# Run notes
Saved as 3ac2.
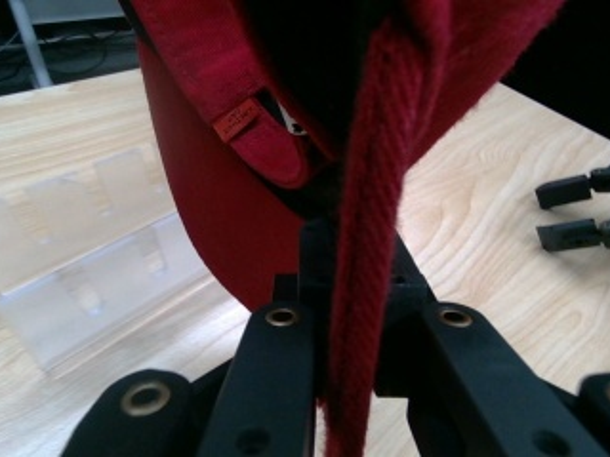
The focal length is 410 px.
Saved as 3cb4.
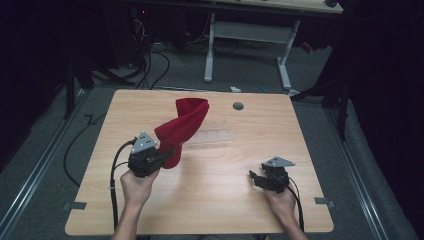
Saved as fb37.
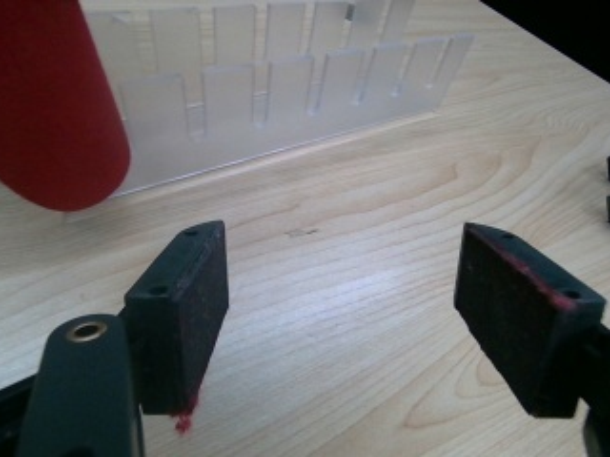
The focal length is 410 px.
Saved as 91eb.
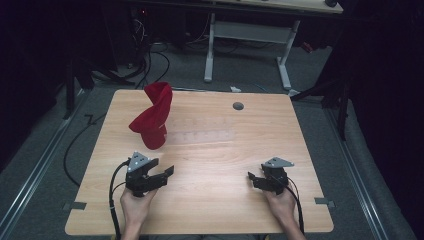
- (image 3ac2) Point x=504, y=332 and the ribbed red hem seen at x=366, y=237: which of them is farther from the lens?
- Point x=504, y=332.
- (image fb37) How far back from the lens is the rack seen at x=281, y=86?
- Close to 22.9cm.
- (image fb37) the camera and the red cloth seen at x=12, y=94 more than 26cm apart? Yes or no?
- No
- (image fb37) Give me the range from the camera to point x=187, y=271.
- I'd say 7.8cm.
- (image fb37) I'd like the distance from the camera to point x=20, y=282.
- It's roughly 17.8cm from the lens.
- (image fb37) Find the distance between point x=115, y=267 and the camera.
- It's roughly 19.3cm from the lens.
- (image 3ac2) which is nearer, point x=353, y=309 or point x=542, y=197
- Should be point x=353, y=309.
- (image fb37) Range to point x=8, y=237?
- 19.1cm, roughly.
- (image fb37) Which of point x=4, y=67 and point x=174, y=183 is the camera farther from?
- Point x=174, y=183.
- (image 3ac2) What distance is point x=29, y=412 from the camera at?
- 20.6cm.
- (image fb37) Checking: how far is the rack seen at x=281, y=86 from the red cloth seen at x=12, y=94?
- Approximately 14.2cm.
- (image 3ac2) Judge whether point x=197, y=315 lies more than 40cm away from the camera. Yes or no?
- No
